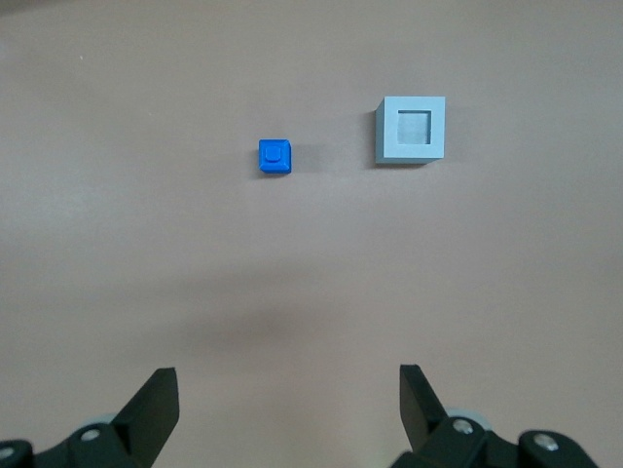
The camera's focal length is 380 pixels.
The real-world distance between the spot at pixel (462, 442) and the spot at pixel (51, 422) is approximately 82.6 centimetres.
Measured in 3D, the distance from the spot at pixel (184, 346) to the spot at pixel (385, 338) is 35.5 centimetres.
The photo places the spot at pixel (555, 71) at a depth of 62.4 centimetres.
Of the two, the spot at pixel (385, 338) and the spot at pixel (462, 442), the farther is the spot at pixel (385, 338).
